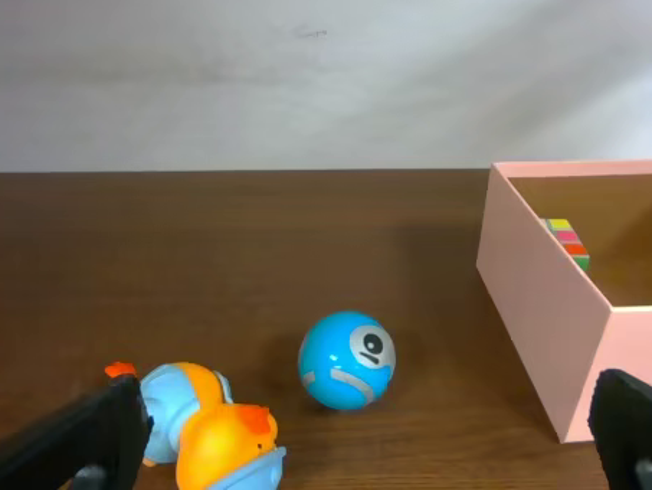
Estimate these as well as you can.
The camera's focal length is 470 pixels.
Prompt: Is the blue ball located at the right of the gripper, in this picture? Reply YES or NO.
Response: NO

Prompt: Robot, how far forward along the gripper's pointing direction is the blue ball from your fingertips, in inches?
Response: 5.3 in

